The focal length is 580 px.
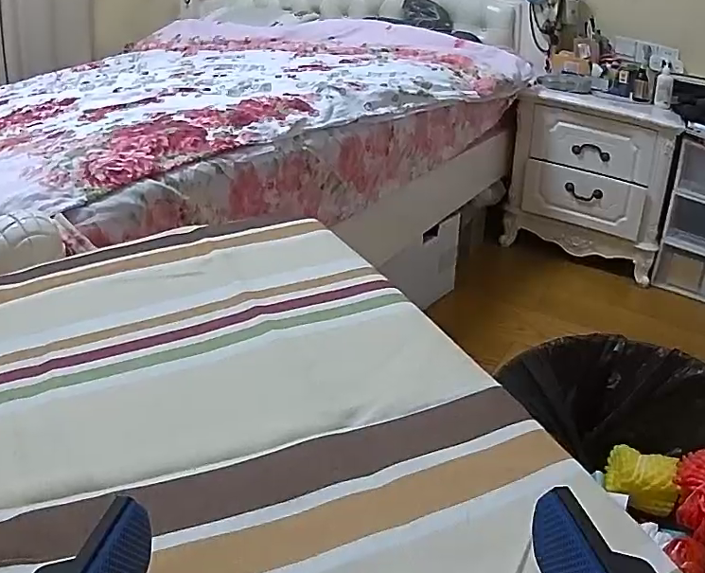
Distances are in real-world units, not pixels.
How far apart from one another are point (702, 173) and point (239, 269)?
1697 mm

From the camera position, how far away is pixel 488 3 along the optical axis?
6.583 feet

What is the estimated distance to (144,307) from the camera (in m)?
0.38

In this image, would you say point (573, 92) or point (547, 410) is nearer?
point (547, 410)

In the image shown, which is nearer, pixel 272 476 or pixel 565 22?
pixel 272 476

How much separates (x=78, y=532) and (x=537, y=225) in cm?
186.4

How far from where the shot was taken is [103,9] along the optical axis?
2.91 meters

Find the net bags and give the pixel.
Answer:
(690, 484)

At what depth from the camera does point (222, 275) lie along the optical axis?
0.41 meters

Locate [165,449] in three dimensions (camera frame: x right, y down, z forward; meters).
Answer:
(-0.091, 0.077, 0.262)

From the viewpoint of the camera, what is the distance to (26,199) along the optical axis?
0.59m

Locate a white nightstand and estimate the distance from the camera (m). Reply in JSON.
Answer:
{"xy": [598, 171], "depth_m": 1.704}

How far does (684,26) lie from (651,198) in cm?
73.9

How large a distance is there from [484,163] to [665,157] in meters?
0.58

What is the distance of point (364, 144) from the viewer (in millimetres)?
1094

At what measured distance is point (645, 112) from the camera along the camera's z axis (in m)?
1.62

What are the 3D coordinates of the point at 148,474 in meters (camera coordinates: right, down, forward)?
(-0.095, 0.085, 0.247)

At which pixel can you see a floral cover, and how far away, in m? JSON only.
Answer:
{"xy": [191, 124], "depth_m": 0.838}

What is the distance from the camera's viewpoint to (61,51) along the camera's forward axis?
2.76m

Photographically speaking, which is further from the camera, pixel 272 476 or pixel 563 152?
pixel 563 152

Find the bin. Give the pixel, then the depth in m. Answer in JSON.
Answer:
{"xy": [664, 389], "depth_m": 0.460}

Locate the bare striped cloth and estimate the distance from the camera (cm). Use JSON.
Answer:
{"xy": [49, 427], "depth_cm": 27.2}
